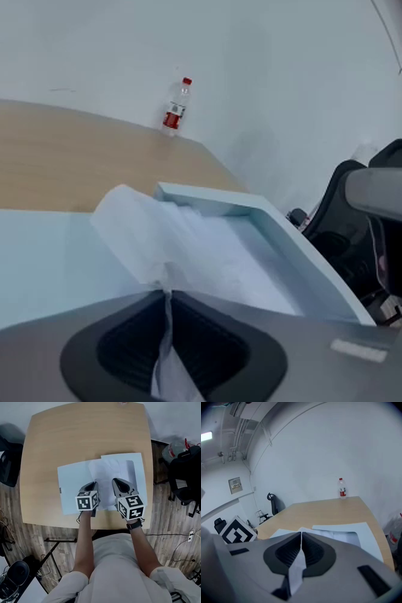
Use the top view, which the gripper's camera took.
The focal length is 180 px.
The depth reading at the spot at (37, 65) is 38.6 cm.
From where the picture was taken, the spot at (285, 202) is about 140.8 cm away.
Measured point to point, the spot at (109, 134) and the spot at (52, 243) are 41.4 cm apart.
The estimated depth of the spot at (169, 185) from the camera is 23.7 cm.
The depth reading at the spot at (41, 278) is 11.9 cm.
